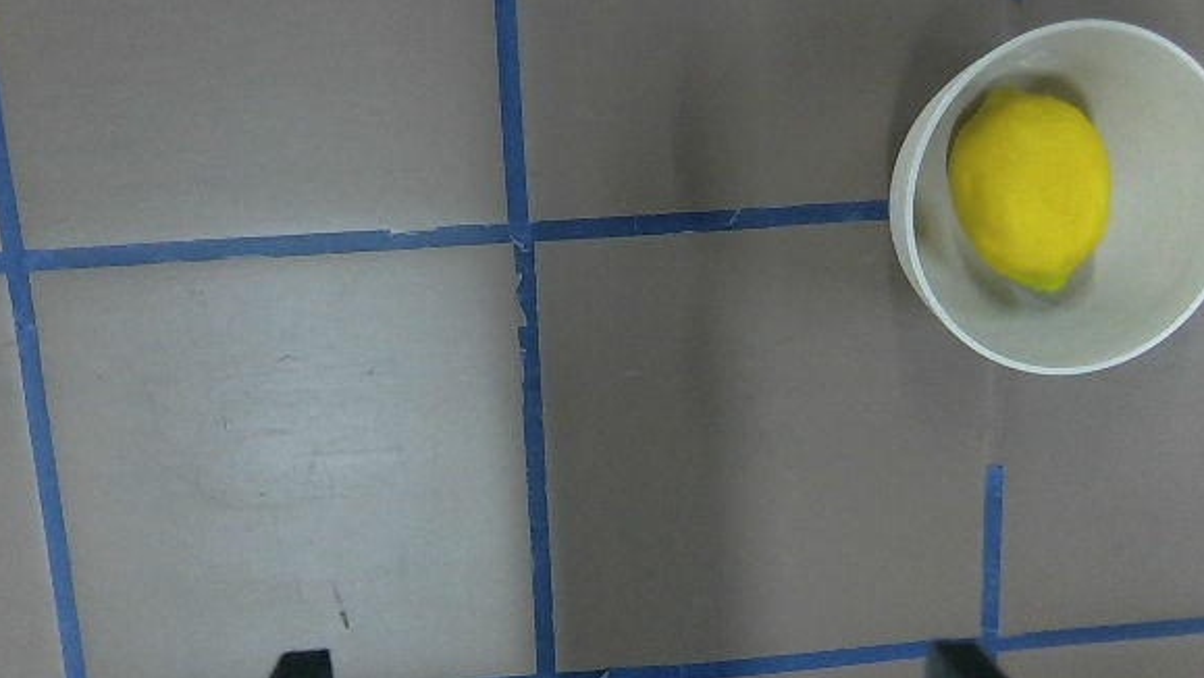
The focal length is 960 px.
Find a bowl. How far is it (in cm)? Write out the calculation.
Position in the image: (1140, 88)
Opposite edges: (1049, 25), (1049, 373)
Span in pixels = 373 - 25 = 348 px
Physical span: about 14.7 cm
Depth = focal length * physical span / span in pixels = 960 * 14.7 / 348 = 40.6 cm
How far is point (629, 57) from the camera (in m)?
0.454
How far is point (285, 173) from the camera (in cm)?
45.3
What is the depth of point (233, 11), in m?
0.439
